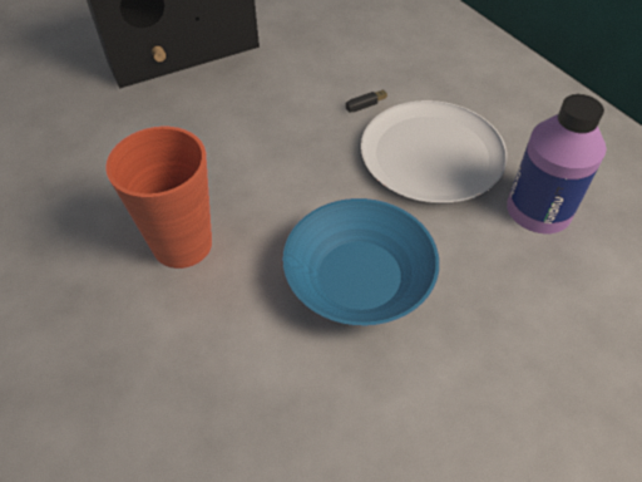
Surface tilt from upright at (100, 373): 90 deg
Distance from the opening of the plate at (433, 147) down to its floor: 0.3 inches
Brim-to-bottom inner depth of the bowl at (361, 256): 1.0 inches
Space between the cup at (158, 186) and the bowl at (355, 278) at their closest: 2.6 inches
